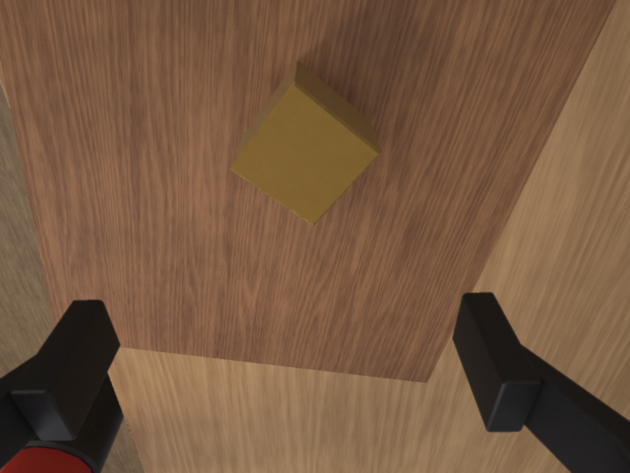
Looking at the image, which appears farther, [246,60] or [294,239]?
[294,239]

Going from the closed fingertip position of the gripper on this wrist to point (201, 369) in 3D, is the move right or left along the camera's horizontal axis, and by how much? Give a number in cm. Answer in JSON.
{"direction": "left", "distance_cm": 8.8}

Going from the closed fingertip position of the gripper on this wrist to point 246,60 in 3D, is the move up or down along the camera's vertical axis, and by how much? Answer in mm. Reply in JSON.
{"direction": "up", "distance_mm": 122}

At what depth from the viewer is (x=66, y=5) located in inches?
8.45

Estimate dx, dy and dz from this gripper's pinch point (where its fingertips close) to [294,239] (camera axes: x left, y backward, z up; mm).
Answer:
(5, -160, 24)

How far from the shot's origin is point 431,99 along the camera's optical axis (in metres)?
0.241

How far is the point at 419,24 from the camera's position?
22.1cm

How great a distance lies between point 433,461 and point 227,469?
218 millimetres

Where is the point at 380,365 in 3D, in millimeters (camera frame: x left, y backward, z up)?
(-56, -362, -111)

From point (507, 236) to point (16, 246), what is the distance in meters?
1.588

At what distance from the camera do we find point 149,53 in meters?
0.227

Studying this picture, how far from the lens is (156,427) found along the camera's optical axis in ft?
1.337

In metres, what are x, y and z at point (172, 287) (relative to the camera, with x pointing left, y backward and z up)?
(0.106, -0.314, -0.038)

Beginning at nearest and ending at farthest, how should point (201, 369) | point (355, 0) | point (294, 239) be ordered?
point (355, 0) → point (294, 239) → point (201, 369)

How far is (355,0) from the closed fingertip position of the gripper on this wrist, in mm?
171

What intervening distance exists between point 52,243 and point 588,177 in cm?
36.1

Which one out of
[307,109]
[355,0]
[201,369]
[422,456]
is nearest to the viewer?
[307,109]

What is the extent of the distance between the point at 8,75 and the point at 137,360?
0.758 feet

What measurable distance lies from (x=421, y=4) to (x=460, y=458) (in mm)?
429

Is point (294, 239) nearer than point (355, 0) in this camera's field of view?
No

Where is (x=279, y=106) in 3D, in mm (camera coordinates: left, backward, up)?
(16, -190, 59)

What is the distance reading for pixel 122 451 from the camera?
205.0 centimetres

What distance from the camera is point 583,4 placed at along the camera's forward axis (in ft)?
0.709

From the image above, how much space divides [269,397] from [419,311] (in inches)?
6.37

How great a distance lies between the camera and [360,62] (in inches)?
9.07

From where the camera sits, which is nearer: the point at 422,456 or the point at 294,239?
the point at 294,239

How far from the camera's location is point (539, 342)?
1.144 feet
